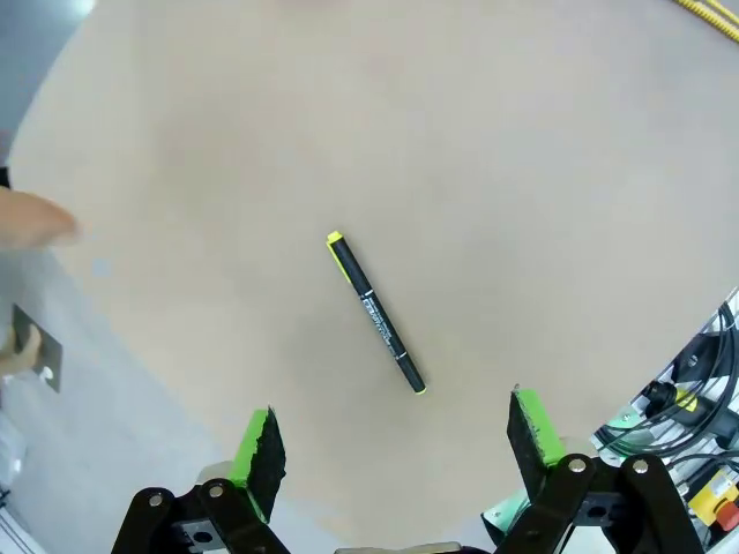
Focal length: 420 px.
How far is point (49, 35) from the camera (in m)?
1.179
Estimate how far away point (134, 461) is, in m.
1.497
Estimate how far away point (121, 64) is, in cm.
28.4
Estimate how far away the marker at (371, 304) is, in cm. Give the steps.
True size ~ 13.5 cm
Endpoints: (330, 233), (422, 394)
Apparent size = sqrt((422 - 330)**2 + (394 - 233)**2) = 185 px
Distance from the camera = focal length * true size / apparent size = 420 * 13.5 / 185 = 30.6 cm
